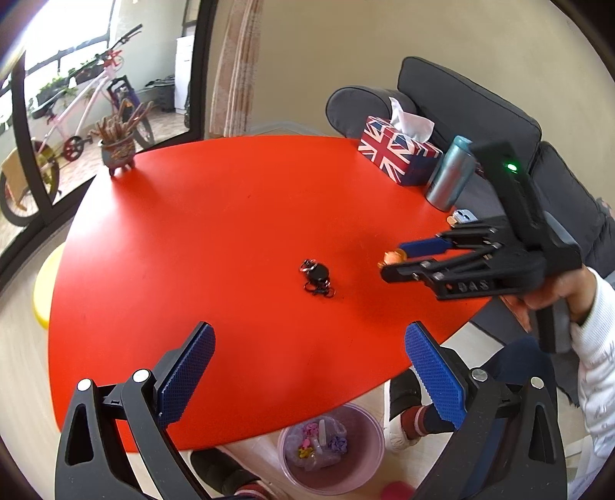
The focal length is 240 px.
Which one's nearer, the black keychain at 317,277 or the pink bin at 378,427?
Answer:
The black keychain.
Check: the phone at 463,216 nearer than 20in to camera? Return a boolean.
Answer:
True
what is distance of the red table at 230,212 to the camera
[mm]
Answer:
The camera is 303mm from the red table at 230,212.
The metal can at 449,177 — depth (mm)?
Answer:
About 383mm.
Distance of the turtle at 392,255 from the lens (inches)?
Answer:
Maybe 8.8in.
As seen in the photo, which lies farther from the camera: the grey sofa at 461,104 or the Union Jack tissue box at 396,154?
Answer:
The grey sofa sits farther back.
